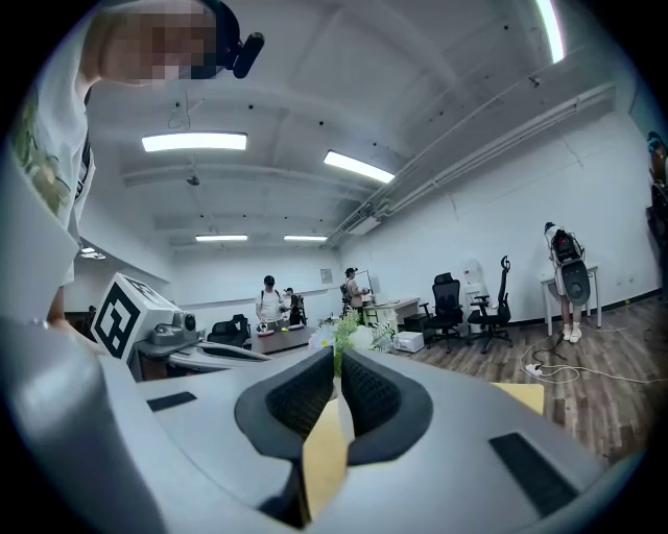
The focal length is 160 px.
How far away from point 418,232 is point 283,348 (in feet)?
12.628

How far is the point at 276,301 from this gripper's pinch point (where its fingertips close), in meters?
2.957

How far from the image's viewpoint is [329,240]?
6.239 metres

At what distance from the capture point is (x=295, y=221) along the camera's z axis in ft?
15.860

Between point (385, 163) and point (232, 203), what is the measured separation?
3.853 meters

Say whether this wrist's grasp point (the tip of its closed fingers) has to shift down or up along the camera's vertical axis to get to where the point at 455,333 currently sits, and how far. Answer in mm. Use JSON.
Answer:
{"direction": "down", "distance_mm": 1109}

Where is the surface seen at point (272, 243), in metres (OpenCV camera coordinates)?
(-2.323, -0.953, 5.489)

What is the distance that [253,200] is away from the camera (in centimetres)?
350.4

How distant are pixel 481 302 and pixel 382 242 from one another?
3423 millimetres

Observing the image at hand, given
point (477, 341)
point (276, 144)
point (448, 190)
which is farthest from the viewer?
point (448, 190)

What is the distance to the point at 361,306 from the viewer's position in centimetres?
389.8

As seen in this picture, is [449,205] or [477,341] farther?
[449,205]

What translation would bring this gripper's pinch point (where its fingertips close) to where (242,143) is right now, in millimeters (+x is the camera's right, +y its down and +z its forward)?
(-1101, -1542, 1299)

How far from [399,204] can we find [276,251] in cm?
454.5

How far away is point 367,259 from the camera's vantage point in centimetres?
545.4

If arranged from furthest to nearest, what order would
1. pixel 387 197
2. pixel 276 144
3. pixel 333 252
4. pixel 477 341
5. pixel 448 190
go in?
pixel 333 252 > pixel 387 197 > pixel 448 190 > pixel 276 144 > pixel 477 341

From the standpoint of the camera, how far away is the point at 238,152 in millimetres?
2262

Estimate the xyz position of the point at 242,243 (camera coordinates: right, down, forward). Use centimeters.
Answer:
(-333.5, -93.0, 509.8)

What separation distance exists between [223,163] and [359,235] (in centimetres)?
464.8

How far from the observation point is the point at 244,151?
2289 millimetres

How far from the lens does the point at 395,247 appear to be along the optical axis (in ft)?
14.380

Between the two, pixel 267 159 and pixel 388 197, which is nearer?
pixel 267 159

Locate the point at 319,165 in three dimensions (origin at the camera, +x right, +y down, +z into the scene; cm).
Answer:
(-36.7, -226.4, 305.8)

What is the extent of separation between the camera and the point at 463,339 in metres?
2.208

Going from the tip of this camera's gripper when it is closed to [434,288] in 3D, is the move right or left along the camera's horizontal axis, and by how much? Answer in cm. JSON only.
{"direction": "right", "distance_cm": 188.9}

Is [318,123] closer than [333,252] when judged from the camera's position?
Yes

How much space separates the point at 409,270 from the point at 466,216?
1893mm
